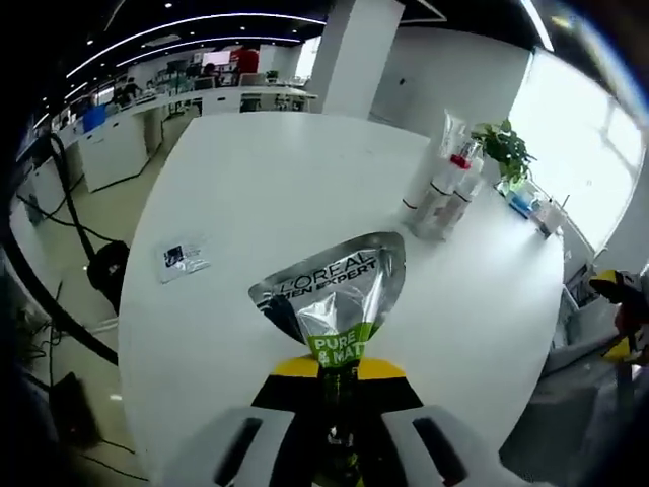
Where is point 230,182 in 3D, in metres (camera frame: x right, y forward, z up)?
(-0.157, 0.285, 0.112)

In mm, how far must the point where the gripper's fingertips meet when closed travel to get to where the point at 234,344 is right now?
76

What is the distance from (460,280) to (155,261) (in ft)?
1.206

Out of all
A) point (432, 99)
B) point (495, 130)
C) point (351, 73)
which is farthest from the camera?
point (432, 99)

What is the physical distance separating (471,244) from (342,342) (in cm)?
34.5

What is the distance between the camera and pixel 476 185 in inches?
9.54

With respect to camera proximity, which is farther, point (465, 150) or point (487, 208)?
point (487, 208)

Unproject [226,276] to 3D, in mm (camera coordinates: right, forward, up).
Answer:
(-98, 178, -18)

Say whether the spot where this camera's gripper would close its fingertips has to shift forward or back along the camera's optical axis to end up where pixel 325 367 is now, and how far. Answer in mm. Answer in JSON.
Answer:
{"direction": "back", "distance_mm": 34}

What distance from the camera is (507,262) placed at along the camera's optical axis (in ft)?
1.085

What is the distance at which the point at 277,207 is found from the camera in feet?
0.874

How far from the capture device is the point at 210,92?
4.623ft

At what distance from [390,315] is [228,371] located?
0.150m

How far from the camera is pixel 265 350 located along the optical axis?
0.144 meters

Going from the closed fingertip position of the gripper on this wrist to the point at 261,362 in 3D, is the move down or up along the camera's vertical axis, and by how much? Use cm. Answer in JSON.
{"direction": "down", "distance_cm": 2.7}

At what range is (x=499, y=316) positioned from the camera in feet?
0.738

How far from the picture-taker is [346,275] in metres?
0.103

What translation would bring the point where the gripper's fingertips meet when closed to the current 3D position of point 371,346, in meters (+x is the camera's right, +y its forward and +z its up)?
(0.034, 0.044, -0.026)

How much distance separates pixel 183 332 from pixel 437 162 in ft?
1.081

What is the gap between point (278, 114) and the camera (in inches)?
28.03

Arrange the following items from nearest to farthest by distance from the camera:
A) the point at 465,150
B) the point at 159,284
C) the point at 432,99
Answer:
the point at 159,284 → the point at 465,150 → the point at 432,99

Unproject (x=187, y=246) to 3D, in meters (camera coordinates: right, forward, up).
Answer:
(-0.154, 0.187, 0.011)

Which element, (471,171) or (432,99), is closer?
(471,171)

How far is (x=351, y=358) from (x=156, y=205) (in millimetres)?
302

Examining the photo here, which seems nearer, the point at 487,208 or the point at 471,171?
the point at 471,171

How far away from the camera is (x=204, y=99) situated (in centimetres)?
134.5

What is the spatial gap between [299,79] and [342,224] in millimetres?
5585
